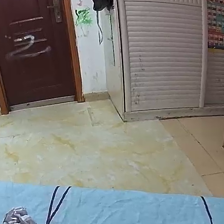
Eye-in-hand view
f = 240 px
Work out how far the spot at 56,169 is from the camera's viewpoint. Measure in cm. approximately 150.8 cm
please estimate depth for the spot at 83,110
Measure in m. approximately 2.345 m
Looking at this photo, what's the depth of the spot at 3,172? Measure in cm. approximately 148.9 cm
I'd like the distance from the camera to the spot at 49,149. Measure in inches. approximately 68.0 in
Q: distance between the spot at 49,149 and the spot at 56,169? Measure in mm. approximately 259 mm
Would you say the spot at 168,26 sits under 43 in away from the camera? no
